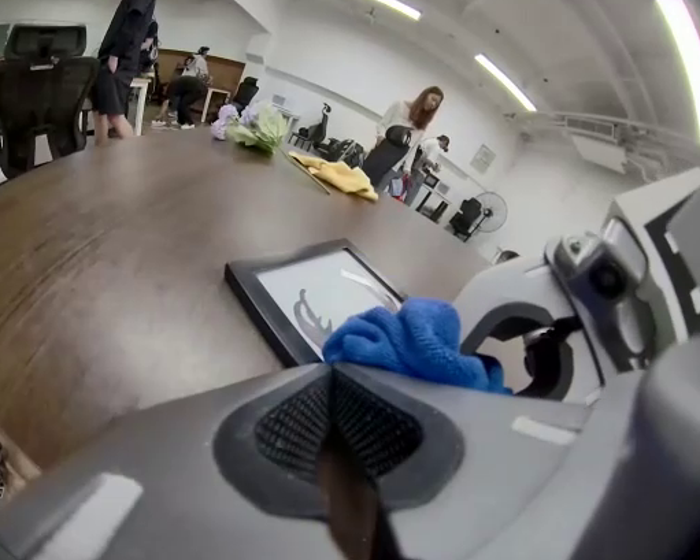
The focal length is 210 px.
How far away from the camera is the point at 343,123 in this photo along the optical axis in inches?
130.94

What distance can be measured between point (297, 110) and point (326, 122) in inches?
25.14

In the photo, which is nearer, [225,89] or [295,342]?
[295,342]

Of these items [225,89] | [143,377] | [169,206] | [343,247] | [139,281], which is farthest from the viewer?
[225,89]

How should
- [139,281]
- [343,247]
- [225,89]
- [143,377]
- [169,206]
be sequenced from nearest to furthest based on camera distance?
1. [143,377]
2. [139,281]
3. [169,206]
4. [343,247]
5. [225,89]

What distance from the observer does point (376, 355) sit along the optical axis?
10.2 cm

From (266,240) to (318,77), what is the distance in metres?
4.492

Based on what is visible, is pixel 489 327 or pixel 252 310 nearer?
pixel 489 327

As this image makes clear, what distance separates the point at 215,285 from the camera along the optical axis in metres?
0.125

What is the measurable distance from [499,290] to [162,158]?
0.387 meters

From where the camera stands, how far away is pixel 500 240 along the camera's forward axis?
357.6cm

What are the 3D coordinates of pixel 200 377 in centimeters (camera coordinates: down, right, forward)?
(5.2, -7.5, 8.5)

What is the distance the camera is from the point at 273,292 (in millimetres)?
141

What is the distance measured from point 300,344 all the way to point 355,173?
491mm

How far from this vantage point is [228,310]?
4.70 inches

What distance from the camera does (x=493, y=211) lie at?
3801mm

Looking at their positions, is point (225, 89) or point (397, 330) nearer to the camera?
point (397, 330)

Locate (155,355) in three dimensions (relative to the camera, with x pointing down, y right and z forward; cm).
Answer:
(4.1, -9.8, 7.6)

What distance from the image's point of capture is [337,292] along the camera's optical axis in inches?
7.11

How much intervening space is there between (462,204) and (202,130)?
4.995 metres

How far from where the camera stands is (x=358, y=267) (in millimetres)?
228

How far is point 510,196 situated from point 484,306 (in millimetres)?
5019

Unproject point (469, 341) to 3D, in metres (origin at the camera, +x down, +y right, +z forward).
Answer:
(0.030, 0.058, 0.094)
